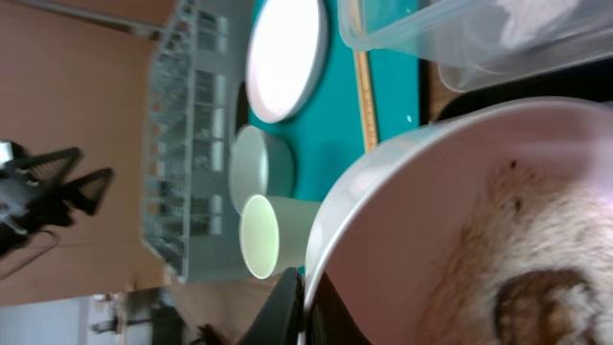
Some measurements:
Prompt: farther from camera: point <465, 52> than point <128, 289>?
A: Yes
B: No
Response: B

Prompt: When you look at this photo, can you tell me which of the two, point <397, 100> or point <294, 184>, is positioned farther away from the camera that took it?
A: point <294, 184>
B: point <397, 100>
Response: A

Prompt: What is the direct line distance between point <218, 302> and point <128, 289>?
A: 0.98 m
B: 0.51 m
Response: B

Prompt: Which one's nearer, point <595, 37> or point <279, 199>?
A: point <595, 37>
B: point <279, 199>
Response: A

